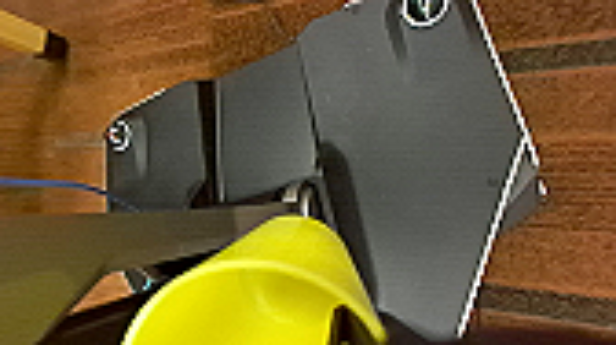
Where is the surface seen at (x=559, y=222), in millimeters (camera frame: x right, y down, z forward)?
(433, 85, 569)

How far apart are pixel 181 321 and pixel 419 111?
0.359m

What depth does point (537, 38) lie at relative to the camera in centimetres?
59.1

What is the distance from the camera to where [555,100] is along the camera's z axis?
1.888 ft

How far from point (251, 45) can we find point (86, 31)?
634 mm

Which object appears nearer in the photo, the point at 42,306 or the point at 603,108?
the point at 42,306

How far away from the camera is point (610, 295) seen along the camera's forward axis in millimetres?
538

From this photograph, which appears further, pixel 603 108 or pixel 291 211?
pixel 603 108

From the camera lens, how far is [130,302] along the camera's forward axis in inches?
8.41

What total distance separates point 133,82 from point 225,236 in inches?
34.63

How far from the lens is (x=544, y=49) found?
1.920ft

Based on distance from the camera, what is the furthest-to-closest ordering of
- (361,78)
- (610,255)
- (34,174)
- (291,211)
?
1. (34,174)
2. (610,255)
3. (361,78)
4. (291,211)

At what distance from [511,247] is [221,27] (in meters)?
0.827

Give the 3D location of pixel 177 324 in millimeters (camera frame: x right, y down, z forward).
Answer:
(-51, 61, 132)

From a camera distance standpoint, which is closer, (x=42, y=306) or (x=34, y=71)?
(x=42, y=306)

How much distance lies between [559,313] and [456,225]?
1.225 feet

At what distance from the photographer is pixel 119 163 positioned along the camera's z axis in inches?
25.19

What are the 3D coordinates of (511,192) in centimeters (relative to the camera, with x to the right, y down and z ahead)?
(21.7, 2.2, 35.2)

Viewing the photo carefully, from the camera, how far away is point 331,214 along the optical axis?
397mm

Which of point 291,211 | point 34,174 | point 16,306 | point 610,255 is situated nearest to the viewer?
point 16,306

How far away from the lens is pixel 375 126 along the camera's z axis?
0.428 m

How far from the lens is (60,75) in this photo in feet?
3.603

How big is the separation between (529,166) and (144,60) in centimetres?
98.2
